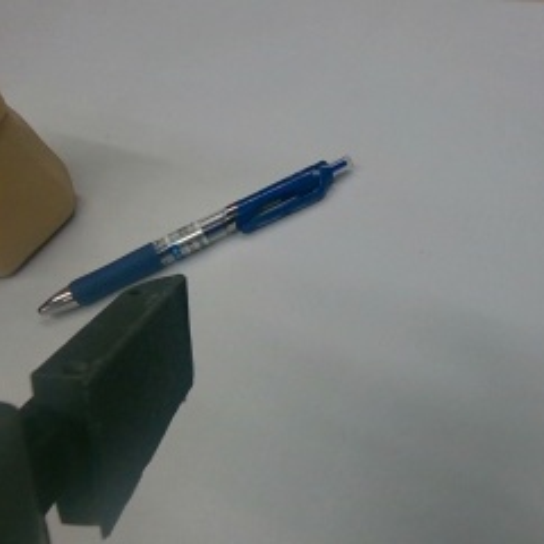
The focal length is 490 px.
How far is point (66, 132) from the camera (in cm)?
29.1
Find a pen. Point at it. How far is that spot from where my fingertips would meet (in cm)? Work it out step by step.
Where the fingertips would meet: pixel (371, 299), depth ~ 11.2 cm
Pen: pixel (298, 191), depth ~ 22.1 cm
Ahead = object depth - fingertip depth = 22.1 - 11.2 = 10.9 cm
Right of the fingertips ~ -2.4 cm
Down from the fingertips ~ -4.2 cm
Straight-line distance = sqrt(ahead**2 + right**2 + down**2) = sqrt(10.9**2 + (-2.4)**2 + (-4.2)**2) = 11.9 cm
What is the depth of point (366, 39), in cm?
30.0
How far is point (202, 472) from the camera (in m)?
0.161
